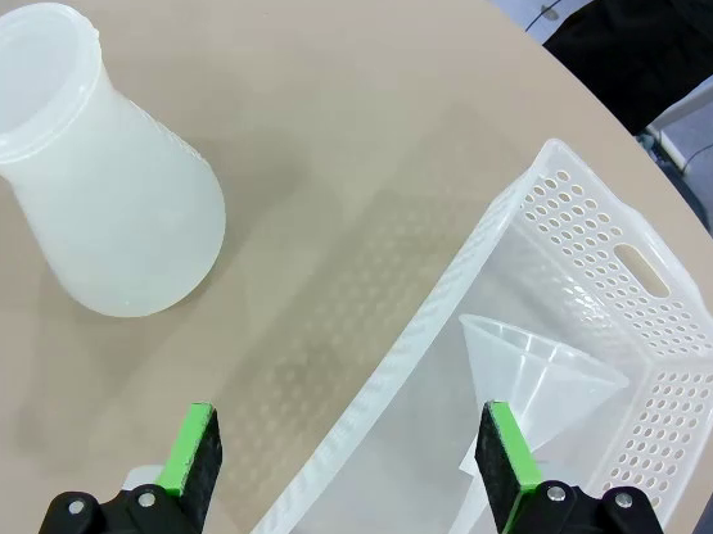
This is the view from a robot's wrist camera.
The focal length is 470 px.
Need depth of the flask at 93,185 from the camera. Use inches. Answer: 5.0 inches.
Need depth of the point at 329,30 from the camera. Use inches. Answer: 11.6 inches.
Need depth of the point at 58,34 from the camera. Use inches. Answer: 3.7 inches.
